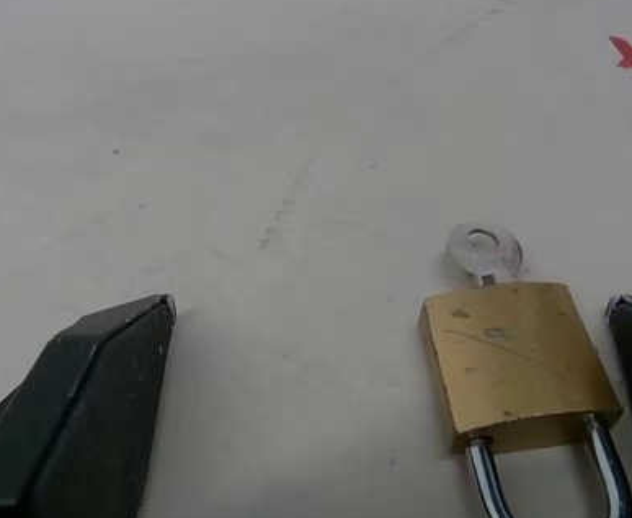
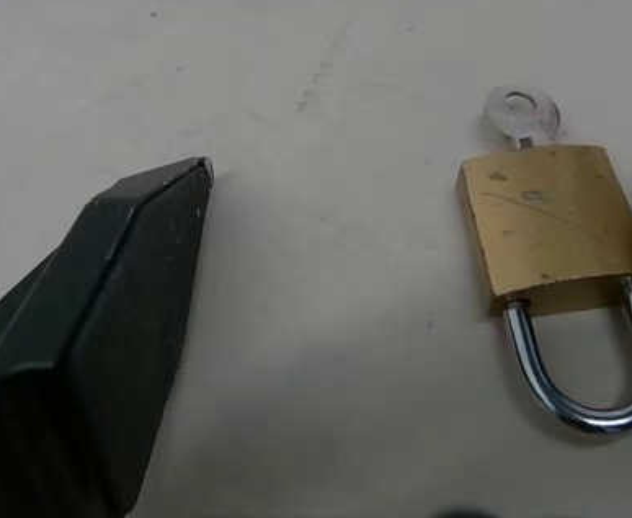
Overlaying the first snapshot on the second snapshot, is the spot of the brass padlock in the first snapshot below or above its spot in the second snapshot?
Below
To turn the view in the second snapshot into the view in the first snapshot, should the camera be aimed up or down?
Up
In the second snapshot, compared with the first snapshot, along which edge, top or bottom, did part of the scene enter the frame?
Bottom
